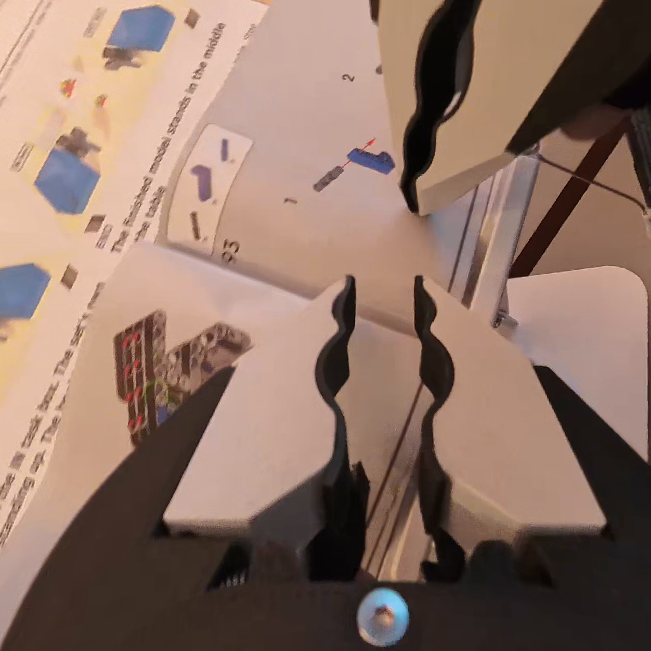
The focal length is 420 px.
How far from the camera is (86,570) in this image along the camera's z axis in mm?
63

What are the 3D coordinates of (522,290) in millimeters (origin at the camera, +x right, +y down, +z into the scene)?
(171, -30, 337)

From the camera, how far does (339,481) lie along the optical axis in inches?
2.88

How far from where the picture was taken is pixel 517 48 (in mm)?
90

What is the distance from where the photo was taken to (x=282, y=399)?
0.287ft

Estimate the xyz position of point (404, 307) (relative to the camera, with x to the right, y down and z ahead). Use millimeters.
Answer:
(33, -7, 164)

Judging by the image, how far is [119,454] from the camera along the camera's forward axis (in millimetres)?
163

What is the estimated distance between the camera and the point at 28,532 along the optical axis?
0.17 m

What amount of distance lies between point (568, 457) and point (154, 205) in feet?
0.62

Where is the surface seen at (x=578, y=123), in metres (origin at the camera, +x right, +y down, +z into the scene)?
(0.070, -0.055, 0.105)

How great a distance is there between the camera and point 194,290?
0.545ft

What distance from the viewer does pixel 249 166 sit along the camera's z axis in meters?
0.17

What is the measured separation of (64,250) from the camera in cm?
19.6
